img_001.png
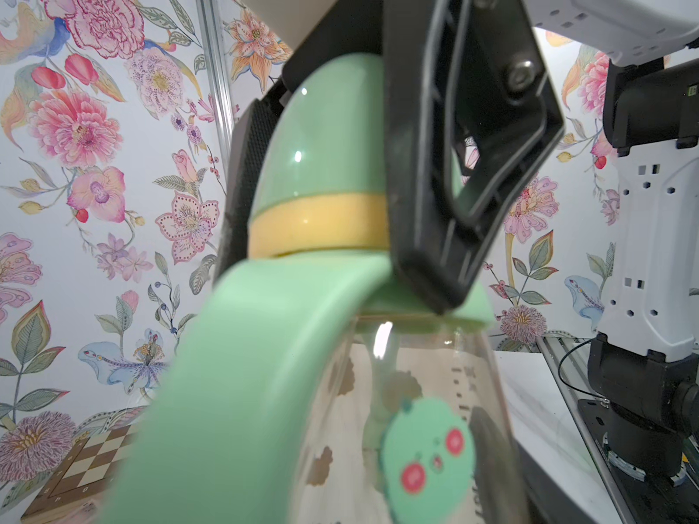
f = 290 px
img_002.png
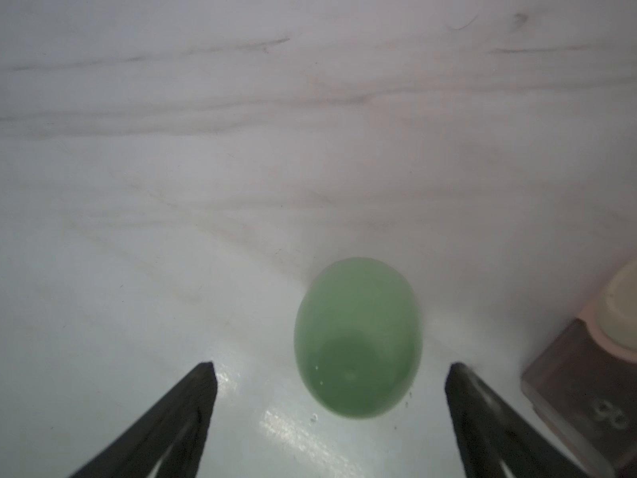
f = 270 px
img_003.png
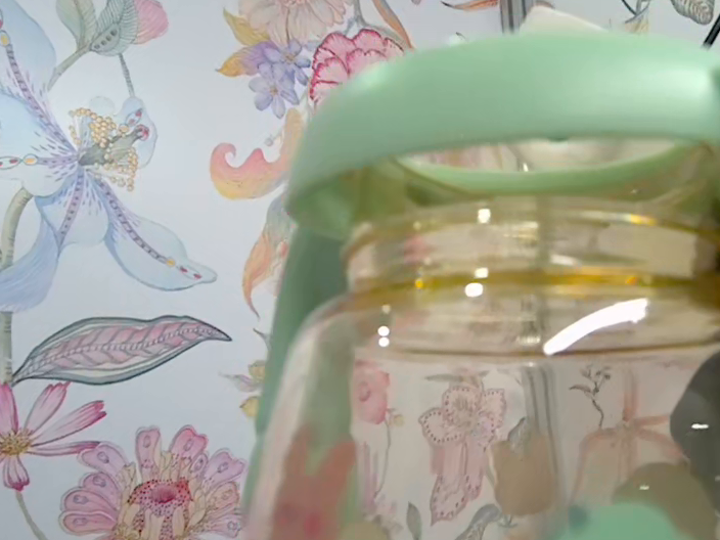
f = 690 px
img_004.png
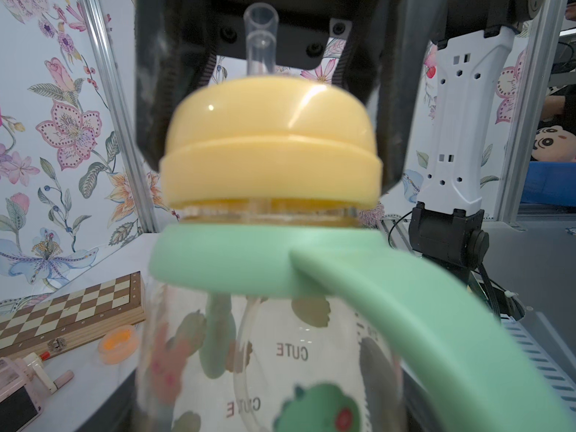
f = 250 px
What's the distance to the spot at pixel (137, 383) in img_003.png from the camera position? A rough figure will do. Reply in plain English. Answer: Roughly 660 mm from the viewpoint.
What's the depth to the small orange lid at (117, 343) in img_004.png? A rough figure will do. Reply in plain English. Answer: Somewhere near 344 mm.
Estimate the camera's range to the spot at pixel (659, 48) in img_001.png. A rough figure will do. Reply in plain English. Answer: I'd say 218 mm.
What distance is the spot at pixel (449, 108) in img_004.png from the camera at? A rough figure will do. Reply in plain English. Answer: Depth: 309 mm.
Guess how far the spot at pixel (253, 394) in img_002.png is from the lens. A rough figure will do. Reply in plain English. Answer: 151 mm from the camera.
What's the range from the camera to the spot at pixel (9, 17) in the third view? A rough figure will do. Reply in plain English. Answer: Depth: 642 mm.
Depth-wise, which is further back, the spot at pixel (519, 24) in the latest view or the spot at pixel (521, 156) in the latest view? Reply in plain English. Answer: I'd go with the spot at pixel (521, 156) in the latest view.
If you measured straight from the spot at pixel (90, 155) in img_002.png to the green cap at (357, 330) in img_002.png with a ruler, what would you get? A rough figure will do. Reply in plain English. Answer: approx 194 mm
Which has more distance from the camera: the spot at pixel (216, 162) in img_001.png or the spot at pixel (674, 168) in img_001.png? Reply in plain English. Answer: The spot at pixel (216, 162) in img_001.png.
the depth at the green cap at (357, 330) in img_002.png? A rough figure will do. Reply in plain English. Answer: Roughly 90 mm.
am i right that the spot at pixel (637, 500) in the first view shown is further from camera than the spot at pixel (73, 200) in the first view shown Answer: Nope
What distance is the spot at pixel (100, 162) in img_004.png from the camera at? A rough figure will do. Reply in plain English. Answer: The depth is 663 mm.
